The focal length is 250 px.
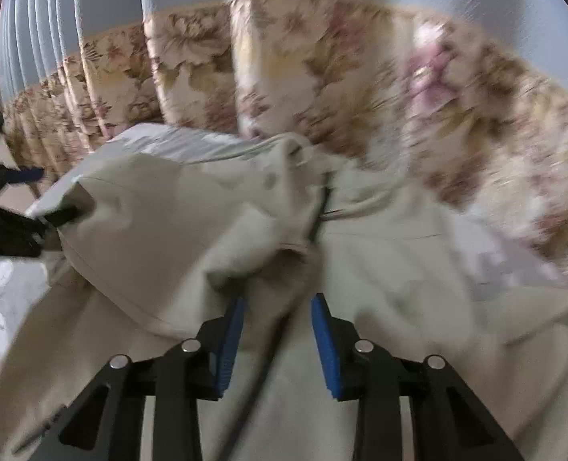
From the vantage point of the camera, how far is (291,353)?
165 millimetres

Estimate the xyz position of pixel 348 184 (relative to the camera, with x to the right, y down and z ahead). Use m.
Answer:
(0.071, -0.051, 0.263)

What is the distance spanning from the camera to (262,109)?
1.109ft

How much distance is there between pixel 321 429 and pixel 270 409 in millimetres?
37

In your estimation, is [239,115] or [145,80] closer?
[239,115]

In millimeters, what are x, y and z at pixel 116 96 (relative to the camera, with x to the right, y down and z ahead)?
(-386, -316, 412)

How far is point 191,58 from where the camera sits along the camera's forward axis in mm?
356

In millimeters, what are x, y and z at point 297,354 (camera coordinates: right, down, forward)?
(10, 91, 165)

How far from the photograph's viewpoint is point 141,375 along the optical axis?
0.189 ft

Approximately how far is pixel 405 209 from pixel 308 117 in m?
0.224

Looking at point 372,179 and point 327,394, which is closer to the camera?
point 327,394

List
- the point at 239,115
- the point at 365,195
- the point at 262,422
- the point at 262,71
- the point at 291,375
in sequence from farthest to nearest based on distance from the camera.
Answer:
the point at 239,115, the point at 262,71, the point at 365,195, the point at 291,375, the point at 262,422

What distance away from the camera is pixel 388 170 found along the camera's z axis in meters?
0.387

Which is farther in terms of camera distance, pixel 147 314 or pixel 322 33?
pixel 322 33

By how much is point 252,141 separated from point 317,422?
37.0 centimetres

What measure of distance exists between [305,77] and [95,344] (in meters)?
0.407

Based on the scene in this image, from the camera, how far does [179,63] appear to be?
1.154 ft

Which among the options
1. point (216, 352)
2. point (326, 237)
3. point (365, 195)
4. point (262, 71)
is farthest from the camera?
point (262, 71)

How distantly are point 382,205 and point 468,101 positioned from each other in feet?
0.694

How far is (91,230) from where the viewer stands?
15.8 centimetres

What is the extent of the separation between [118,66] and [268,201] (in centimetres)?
51.5

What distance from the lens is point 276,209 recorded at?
8.78 inches

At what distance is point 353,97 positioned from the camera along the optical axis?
37.0cm
